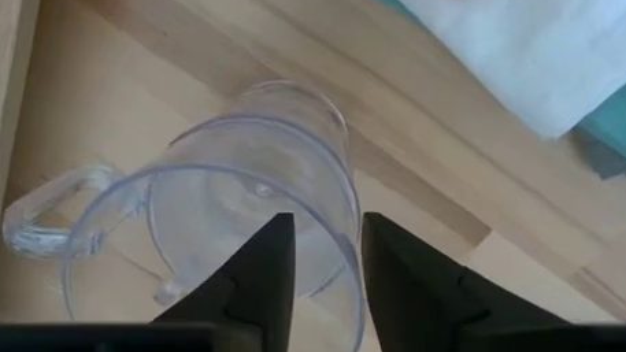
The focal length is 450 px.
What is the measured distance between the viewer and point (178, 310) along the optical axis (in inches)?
2.44

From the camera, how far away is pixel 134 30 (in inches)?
8.29

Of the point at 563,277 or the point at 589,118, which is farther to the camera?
the point at 563,277

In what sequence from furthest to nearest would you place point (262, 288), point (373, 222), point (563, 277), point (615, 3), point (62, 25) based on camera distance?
point (563, 277), point (62, 25), point (615, 3), point (373, 222), point (262, 288)

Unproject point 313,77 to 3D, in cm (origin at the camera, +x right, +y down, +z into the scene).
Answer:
(0.0, -4.8, 21.3)

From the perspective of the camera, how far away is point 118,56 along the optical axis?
0.215 meters

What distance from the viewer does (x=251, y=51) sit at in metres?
0.210

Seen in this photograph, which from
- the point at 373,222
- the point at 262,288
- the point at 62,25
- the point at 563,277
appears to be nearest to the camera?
the point at 262,288

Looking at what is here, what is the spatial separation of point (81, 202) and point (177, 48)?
0.106 meters

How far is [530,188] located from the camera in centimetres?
22.8

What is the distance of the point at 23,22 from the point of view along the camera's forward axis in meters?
0.171

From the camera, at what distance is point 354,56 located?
20.8 centimetres

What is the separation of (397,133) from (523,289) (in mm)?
113

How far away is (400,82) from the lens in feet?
0.694

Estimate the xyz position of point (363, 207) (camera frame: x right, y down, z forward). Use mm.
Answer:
(26, 16, 237)

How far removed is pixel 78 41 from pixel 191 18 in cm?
6.0

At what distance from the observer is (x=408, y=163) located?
0.226 metres

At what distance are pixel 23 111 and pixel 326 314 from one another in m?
0.202

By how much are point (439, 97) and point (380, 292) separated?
142 mm

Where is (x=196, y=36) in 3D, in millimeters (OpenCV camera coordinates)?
(-57, -68, 210)

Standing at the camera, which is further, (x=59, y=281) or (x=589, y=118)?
(x=59, y=281)

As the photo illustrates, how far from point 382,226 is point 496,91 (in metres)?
0.117

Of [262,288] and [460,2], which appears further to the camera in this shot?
[460,2]
